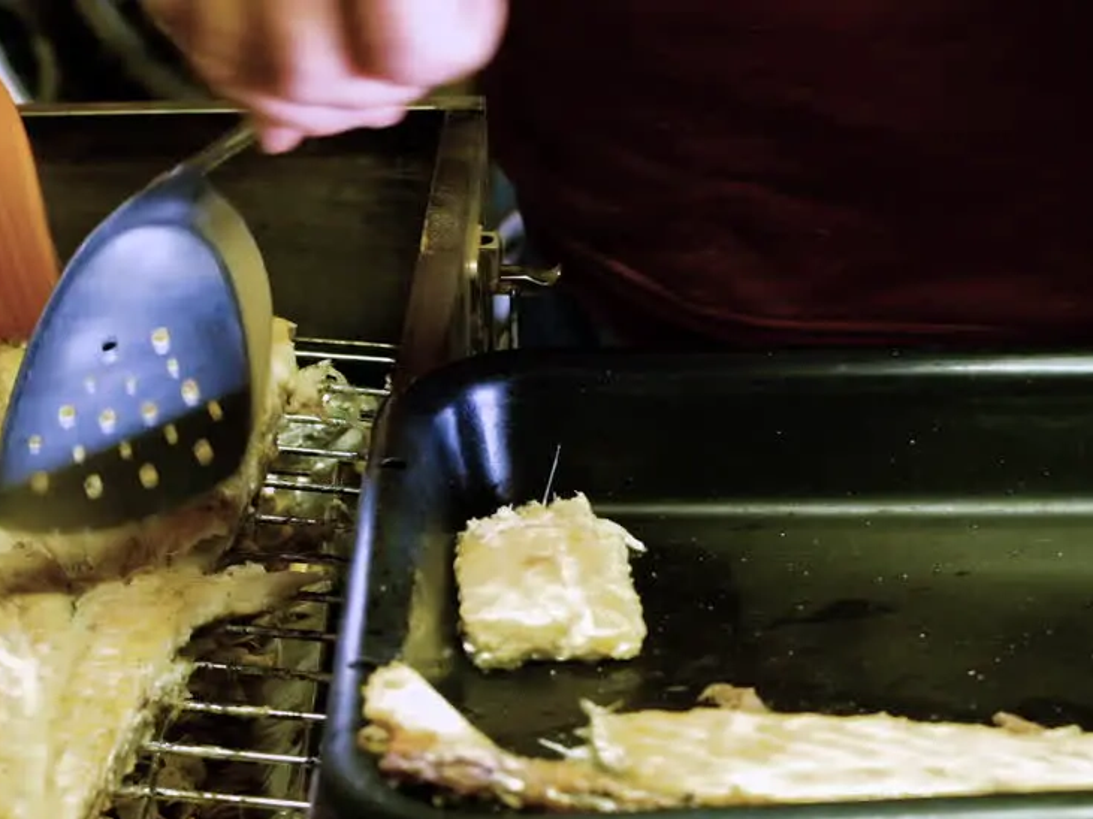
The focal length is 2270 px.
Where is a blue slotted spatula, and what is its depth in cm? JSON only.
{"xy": [141, 360], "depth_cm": 76.5}
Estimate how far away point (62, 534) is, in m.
0.77
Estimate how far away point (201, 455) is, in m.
0.79
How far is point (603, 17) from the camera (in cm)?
86.5
